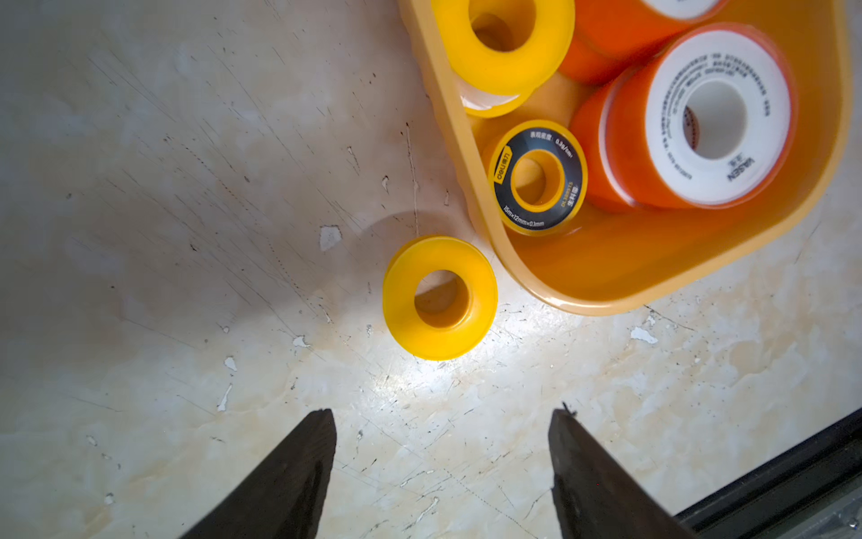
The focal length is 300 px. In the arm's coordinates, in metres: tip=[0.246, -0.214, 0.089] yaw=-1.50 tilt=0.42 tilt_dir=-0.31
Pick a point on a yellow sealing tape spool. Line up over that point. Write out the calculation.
Yellow sealing tape spool: pixel (438, 335)
Going straight down, the gripper lands at: (416, 363)
Offset right in the image: about 0.012 m
Offset up in the image: about 0.012 m
Image right, in the arm's axes = (cos(yaw), sin(yaw)) = (cos(-1.50), sin(-1.50)) = (0.071, -0.997)
Image up, in the arm's axes = (-sin(yaw), cos(yaw)) = (0.997, 0.071)
Move = offset right * image right + offset up * image up = 0.012 * (0.071, -0.997) + 0.012 * (0.997, 0.071) = (0.013, -0.011) m
Target = tip + move = (0.246, -0.214) + (0.013, -0.011) = (0.259, -0.225) m
Length of the move = sqrt(0.013^2 + (-0.011)^2) = 0.017 m
Lined up to begin with (within 0.02 m)? 0.017 < 0.02, so yes
